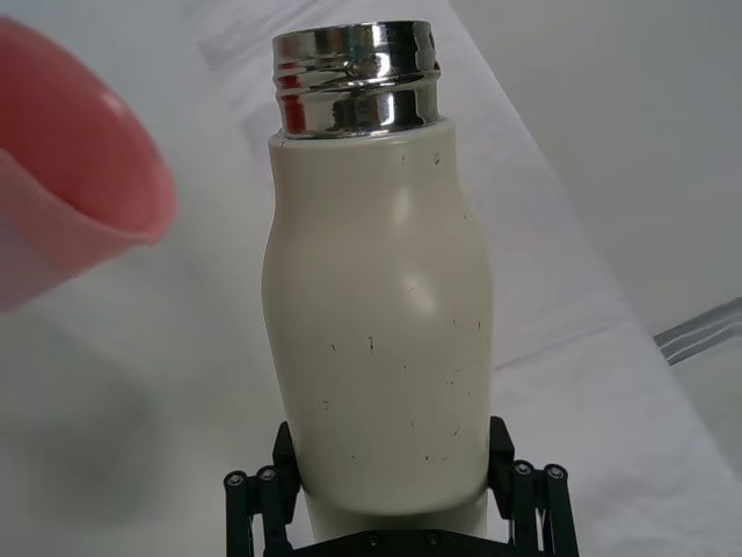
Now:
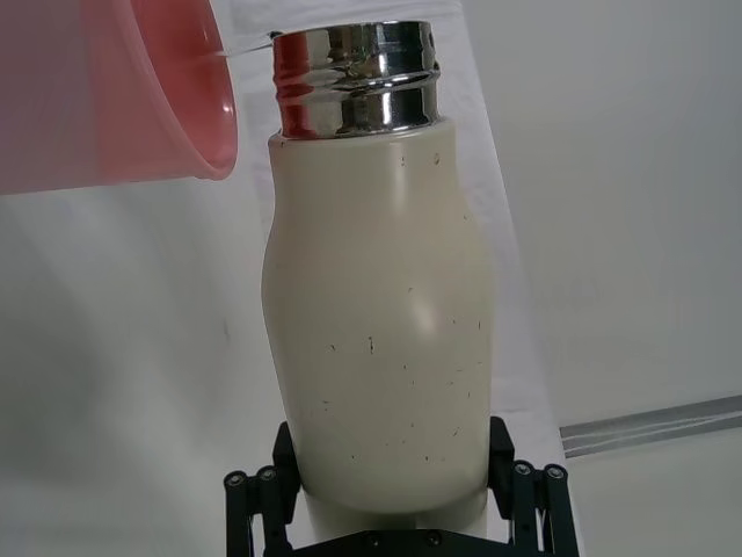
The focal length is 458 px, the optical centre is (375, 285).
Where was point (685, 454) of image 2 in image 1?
out of view
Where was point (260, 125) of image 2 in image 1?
[263, 145]
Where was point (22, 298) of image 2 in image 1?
[71, 381]
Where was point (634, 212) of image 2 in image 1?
[673, 82]
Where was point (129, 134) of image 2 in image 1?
[56, 236]
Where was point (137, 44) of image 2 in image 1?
[19, 169]
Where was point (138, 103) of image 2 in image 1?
[47, 212]
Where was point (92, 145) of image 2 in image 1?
[37, 254]
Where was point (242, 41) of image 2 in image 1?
[222, 73]
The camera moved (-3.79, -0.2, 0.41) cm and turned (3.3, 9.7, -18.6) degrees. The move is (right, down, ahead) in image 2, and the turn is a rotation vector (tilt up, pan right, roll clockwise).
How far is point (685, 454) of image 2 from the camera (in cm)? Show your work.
Same point in image 1: out of view, so can't triangulate
Estimated depth ≈ 75.5 cm
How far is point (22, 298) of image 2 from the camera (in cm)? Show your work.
Same point in image 1: (71, 381)
Lens distortion: small
Without the rotation = (71, 381) rotated by (-3.3, -9.7, 18.6) degrees = (-81, 292)
Disparity in x = -81 - 22 = -103 px
Pixels from centre = -81 - 375 = -456 px
Depth = (focal length × move right - pixels from centre × move ahead) / disparity = (458 × (-3.79) - (-456) × 0.41) / (-103) = (-1735.82 - (-186.96)) / (-103) = -1548.86 / (-103) = 15.0 cm
